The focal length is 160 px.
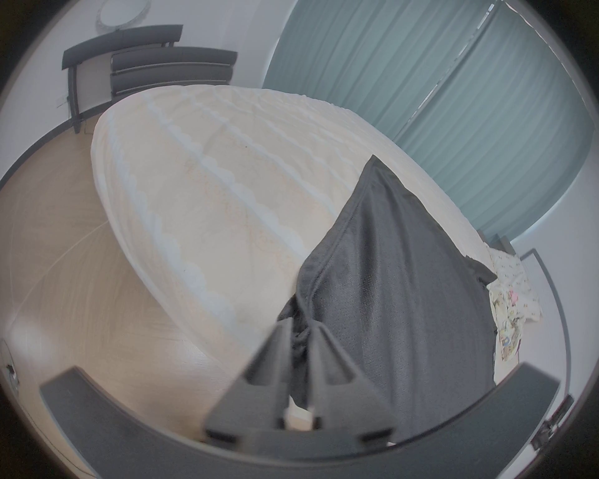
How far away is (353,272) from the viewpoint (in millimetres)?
137

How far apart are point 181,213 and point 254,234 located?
0.061 metres

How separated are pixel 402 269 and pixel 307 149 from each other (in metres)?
0.226

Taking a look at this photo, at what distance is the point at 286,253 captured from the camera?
4.98 inches

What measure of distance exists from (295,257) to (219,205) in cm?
7.6

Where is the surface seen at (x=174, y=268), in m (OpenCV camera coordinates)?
(-0.087, 0.021, 0.095)

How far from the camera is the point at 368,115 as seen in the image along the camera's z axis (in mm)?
1225

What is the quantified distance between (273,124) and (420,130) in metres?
1.551

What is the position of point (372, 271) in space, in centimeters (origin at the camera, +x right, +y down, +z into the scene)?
(7.0, 3.1, 14.5)

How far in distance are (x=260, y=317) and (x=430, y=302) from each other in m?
0.199

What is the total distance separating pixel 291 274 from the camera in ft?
0.388

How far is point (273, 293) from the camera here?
106 mm

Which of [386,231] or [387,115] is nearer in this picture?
[386,231]

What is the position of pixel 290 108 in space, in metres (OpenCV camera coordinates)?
(-0.025, -0.375, 0.386)

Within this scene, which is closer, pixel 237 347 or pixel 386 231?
pixel 237 347

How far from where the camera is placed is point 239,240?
0.116 m

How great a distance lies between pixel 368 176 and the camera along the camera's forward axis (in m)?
0.275

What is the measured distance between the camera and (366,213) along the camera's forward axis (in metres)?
0.201

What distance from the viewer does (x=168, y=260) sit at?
96 mm

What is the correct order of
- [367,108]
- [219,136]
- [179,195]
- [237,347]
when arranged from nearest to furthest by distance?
[237,347]
[179,195]
[219,136]
[367,108]

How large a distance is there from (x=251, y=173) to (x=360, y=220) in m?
0.136

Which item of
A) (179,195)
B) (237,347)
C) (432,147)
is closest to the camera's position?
(237,347)

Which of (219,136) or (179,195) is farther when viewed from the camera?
(219,136)
